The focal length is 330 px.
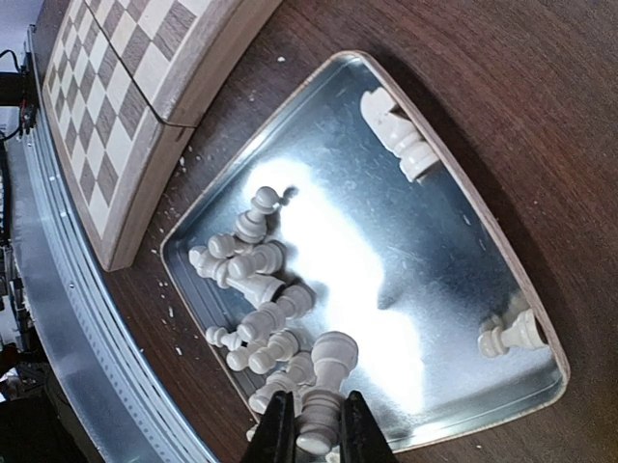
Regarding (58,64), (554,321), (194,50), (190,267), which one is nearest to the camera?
(554,321)

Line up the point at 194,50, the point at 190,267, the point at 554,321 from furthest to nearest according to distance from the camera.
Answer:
1. the point at 190,267
2. the point at 194,50
3. the point at 554,321

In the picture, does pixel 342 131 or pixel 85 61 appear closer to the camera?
pixel 342 131

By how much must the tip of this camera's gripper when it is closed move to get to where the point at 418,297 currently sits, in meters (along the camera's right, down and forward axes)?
(0.043, -0.026, 0.040)

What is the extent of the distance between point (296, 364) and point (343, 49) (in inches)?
5.97

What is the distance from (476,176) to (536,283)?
49 millimetres

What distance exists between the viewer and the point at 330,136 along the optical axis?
0.14 meters

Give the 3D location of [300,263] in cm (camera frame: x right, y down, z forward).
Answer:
(-0.6, 1.7, 15.9)

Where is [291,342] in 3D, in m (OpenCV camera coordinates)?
(-0.012, 0.059, 0.162)

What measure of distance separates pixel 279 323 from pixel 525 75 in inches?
5.60

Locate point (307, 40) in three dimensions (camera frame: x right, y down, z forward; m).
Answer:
(-0.003, -0.090, 0.139)

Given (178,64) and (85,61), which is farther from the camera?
(85,61)

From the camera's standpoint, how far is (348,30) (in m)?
0.13

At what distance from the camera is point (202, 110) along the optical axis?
0.17 meters

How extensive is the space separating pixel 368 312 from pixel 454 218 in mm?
57

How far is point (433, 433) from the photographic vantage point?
0.13 meters

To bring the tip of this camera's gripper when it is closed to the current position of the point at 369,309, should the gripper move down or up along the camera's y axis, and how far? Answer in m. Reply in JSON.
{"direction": "up", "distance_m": 0.018}

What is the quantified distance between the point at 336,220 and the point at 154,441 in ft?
1.15

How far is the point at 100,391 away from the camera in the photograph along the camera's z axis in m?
0.36

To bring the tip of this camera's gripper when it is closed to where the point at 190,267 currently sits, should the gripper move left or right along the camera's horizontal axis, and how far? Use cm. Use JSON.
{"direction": "left", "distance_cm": 8.1}

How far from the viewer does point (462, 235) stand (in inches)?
4.71

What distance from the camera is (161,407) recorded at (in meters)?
0.27

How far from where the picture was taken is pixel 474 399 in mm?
124

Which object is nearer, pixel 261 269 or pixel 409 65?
pixel 409 65

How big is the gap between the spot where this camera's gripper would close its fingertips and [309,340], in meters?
0.07

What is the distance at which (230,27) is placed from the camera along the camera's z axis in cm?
13.7

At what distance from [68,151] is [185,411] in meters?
0.26
